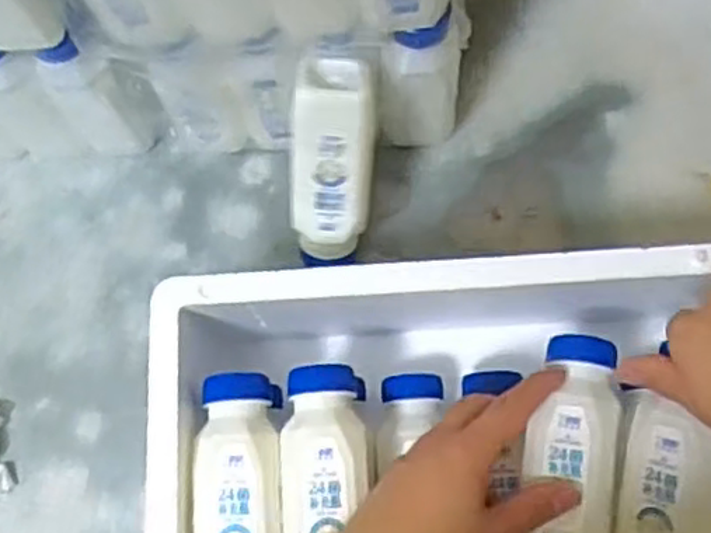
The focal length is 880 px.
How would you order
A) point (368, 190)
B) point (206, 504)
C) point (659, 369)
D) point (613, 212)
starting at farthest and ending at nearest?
point (613, 212)
point (368, 190)
point (206, 504)
point (659, 369)

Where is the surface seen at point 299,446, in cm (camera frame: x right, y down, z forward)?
(-3.2, 10.1, 49.3)

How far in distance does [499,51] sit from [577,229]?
0.152 m

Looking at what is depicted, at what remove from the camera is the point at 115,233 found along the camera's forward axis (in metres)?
0.650

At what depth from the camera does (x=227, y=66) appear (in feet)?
1.808

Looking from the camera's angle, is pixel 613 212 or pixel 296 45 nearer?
pixel 296 45

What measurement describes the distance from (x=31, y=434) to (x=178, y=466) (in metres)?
0.183

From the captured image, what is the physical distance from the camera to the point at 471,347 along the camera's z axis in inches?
23.08

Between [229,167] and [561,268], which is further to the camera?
[229,167]

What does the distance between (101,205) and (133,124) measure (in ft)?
0.236

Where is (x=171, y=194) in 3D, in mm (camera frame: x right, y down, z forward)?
(-138, -54, 657)

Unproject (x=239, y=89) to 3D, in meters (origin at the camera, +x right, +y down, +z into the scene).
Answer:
(-0.076, -0.116, 0.572)

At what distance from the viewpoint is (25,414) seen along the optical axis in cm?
61.3

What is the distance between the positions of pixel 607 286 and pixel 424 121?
162 mm

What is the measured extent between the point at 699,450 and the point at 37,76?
454 millimetres

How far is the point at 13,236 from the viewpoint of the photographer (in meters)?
0.651

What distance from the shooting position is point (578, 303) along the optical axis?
1.827 ft

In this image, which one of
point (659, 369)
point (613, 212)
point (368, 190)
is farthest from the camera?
point (613, 212)

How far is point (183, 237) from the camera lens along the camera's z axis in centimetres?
64.6

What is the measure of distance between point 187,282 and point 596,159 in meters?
0.322

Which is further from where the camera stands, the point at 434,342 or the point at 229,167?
the point at 229,167

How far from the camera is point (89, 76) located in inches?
21.90

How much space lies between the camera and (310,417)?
0.502 metres
